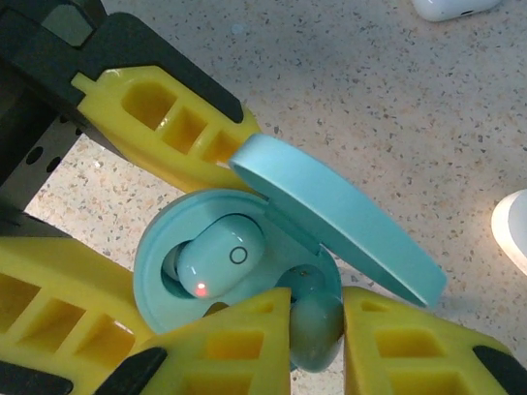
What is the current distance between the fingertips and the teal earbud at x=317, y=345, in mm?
13 mm.
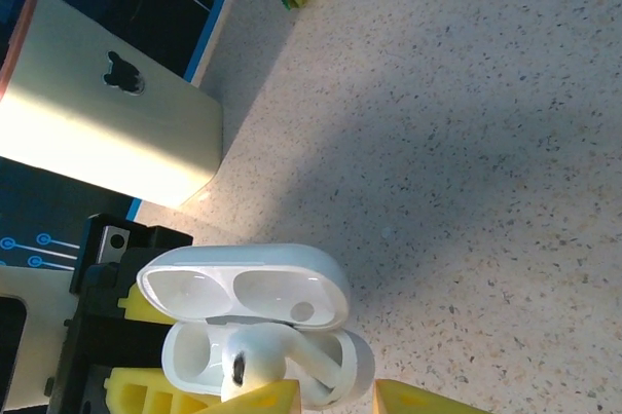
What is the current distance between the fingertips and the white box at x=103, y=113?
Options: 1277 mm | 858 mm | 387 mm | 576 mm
387 mm
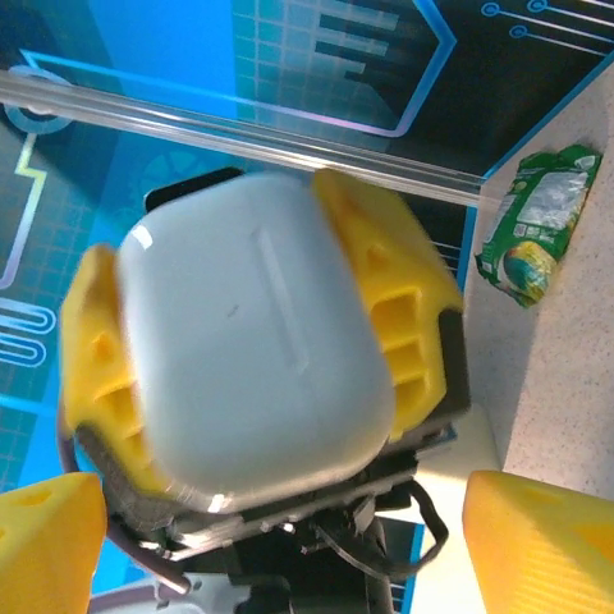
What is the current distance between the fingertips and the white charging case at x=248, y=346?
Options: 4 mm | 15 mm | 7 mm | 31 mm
31 mm
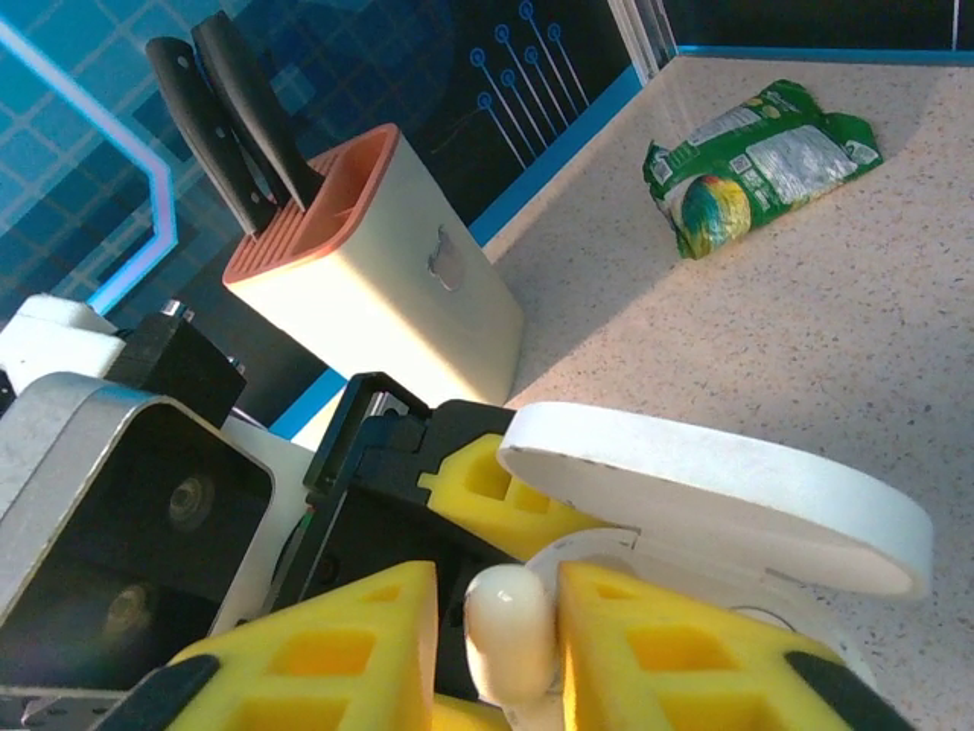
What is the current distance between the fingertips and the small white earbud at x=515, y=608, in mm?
8 mm.
